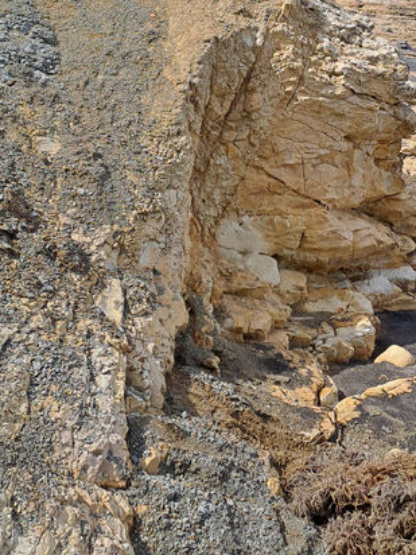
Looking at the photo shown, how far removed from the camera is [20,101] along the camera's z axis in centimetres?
457

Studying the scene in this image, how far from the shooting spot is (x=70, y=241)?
4073 millimetres

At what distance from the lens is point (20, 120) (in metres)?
4.47

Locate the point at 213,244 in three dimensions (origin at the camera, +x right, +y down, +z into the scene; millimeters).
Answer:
(51, -315, 6248)

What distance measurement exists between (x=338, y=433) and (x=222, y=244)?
6.95ft

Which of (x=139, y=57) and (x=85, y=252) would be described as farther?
(x=139, y=57)

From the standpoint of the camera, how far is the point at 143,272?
14.3 ft

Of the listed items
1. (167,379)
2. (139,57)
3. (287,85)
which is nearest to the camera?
(167,379)

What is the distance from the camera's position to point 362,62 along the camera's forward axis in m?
6.57

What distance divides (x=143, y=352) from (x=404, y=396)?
246 centimetres

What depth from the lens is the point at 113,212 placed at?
14.2 ft

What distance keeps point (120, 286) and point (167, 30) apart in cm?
244

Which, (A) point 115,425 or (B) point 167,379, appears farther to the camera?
(B) point 167,379

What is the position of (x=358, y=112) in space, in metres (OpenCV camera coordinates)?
(1.51, -1.65, 6.66)

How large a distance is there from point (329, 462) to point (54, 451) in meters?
1.74

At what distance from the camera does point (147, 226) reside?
175 inches

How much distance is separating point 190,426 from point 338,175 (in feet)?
12.4

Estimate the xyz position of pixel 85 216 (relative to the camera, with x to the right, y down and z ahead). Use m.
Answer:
(-0.75, -0.39, 4.23)

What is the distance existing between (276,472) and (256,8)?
388 centimetres

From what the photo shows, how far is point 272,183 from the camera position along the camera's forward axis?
261 inches

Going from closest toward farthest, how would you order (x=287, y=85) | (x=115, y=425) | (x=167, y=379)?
(x=115, y=425) < (x=167, y=379) < (x=287, y=85)

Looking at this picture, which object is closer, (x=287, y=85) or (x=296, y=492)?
(x=296, y=492)

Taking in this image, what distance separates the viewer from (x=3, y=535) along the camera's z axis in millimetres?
2735
